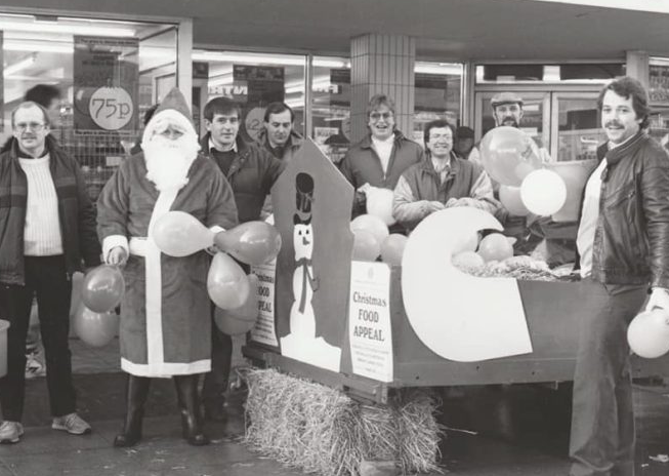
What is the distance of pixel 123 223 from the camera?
6.85 meters

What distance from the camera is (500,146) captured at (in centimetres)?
682

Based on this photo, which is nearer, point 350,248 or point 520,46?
point 350,248

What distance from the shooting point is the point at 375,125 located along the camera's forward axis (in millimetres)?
8825

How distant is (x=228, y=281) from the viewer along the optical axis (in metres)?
6.49

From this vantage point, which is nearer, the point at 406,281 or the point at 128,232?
the point at 406,281

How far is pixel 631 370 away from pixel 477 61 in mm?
9218

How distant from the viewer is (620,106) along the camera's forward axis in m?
5.80

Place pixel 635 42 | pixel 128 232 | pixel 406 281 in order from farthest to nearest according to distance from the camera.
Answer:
1. pixel 635 42
2. pixel 128 232
3. pixel 406 281

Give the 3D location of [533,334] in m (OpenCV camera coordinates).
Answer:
(1.05, 0.51, 6.15)

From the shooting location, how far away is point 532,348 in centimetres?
615

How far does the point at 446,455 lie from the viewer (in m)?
6.74

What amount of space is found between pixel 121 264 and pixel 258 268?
96 centimetres

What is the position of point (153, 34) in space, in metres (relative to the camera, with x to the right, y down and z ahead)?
(-1.78, -1.99, 11.40)

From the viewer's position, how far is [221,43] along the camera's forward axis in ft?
44.8

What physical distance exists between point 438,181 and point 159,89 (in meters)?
4.35

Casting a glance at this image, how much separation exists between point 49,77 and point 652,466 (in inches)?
272

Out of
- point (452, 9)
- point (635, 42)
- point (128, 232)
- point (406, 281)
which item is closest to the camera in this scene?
point (406, 281)

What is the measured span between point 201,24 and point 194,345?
6047 mm

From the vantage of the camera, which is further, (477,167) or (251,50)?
(251,50)

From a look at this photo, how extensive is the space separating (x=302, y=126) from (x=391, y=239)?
7388 mm

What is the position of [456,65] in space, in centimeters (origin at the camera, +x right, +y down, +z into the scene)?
(159, -225, 1511)

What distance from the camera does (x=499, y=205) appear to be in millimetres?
7902
